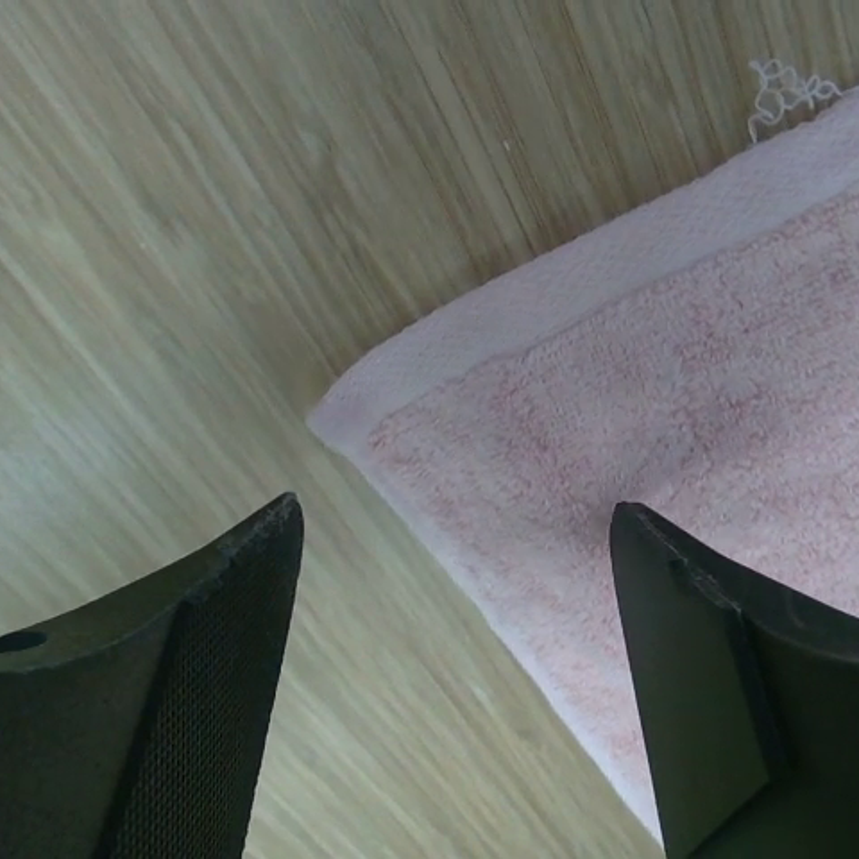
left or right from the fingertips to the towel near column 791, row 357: right
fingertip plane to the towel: 1.9 cm
